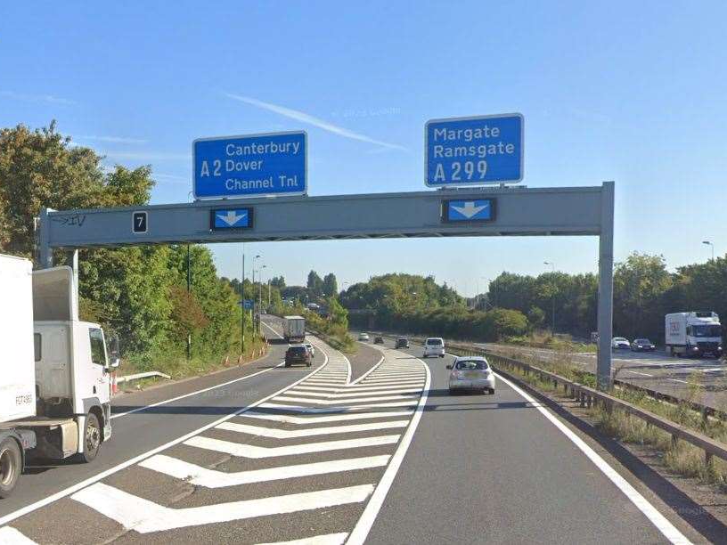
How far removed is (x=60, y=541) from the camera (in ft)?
24.6

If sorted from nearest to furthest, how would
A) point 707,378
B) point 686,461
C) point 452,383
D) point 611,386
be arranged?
1. point 686,461
2. point 611,386
3. point 452,383
4. point 707,378

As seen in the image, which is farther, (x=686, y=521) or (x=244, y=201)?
(x=244, y=201)

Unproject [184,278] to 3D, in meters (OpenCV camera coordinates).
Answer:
(-12.82, 0.41, 55.95)

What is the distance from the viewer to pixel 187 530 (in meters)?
7.93

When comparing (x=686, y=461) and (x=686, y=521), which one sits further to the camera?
(x=686, y=461)

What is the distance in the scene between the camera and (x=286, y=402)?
23668 mm

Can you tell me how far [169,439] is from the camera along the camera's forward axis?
1500 centimetres

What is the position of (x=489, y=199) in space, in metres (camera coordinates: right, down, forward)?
(3.46, -2.00, 21.66)

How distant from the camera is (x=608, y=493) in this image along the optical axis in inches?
384

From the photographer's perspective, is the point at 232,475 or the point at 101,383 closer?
the point at 232,475

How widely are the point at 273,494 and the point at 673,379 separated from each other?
2471 cm

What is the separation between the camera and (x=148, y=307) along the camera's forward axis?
38433 millimetres

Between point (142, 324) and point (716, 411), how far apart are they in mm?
30101

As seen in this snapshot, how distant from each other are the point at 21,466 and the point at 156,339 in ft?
99.1

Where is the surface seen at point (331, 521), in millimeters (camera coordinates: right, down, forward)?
(-333, 2618, 8236)

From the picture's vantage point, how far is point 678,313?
60.7 meters

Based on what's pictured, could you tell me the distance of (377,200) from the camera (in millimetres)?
22517

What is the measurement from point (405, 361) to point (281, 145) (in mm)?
34686

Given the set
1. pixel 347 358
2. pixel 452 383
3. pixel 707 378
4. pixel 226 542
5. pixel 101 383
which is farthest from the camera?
pixel 347 358

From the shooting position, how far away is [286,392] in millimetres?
27831

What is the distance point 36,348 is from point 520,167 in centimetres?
1337

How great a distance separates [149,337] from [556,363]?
778 inches
